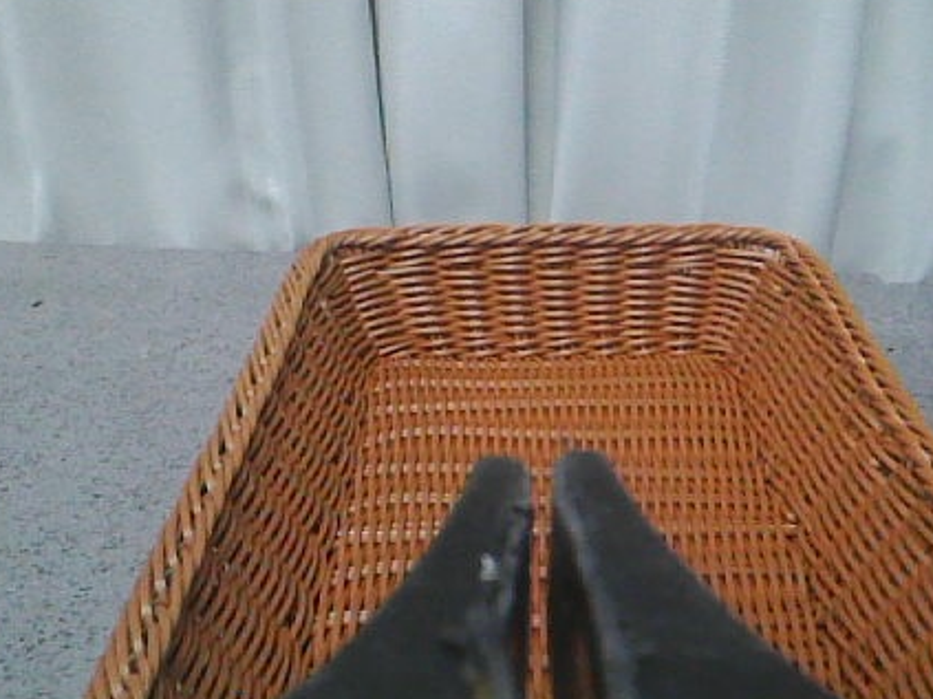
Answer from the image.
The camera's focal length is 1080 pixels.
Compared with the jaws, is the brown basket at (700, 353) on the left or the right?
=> right
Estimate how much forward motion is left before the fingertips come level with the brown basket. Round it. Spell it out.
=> thirty-eight centimetres
